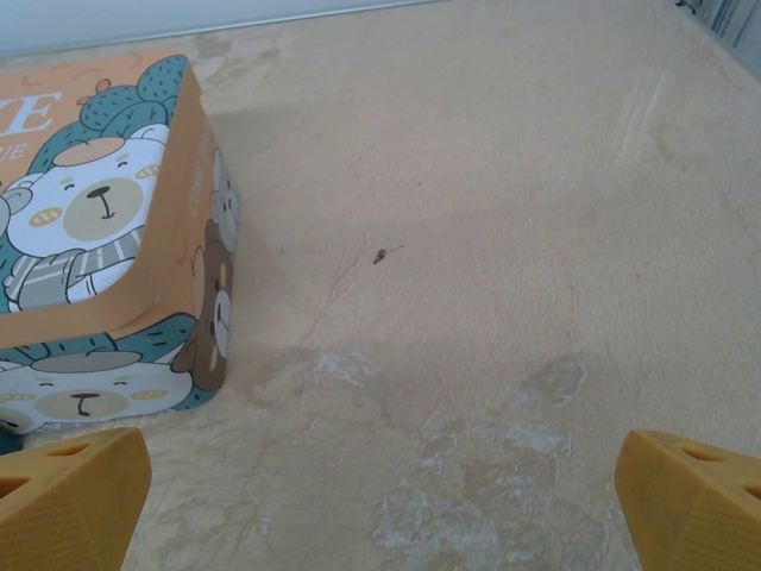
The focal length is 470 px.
To get my fingers lined up with the orange tin box @ 107,238, which way and how far do I move sideways? Answer in mm. Just the number. Use signs: + is right.
-73
How far does the hand need to go straight ahead to be even with the orange tin box @ 107,238? Answer in mm. Just the number.
47
Find the gripper-frame vertical offset from the pointing axis to the orange tin box @ 107,238. Answer in mm. Just the number. Count up as positive.
+27
